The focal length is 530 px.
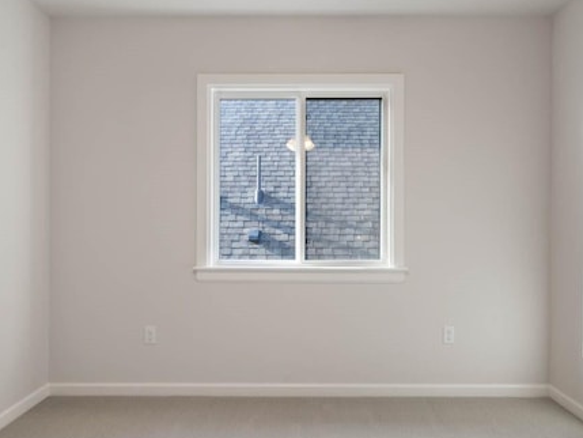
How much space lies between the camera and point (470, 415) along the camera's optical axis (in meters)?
3.15

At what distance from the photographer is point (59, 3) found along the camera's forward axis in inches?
130

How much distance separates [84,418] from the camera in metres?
3.13

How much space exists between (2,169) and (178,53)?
4.31ft

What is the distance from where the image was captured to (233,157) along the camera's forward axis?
3639 millimetres

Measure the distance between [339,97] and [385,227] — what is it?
95 cm

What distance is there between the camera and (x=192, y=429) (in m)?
2.96

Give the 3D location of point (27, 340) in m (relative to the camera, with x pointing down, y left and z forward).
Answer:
(0.75, 1.63, 3.29)

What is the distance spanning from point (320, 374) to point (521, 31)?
104 inches

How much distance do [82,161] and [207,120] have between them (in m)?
0.87

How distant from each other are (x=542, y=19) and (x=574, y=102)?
0.68 metres

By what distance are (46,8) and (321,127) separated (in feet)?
6.32

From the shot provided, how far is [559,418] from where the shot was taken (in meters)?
3.09

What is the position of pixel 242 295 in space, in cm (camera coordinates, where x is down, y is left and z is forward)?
(51, 33, 352)

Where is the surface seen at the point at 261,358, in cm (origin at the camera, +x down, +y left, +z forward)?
(93, 20, 350)

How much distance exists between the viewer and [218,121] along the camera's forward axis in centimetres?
363

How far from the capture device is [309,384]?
349cm

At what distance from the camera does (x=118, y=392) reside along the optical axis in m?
3.51
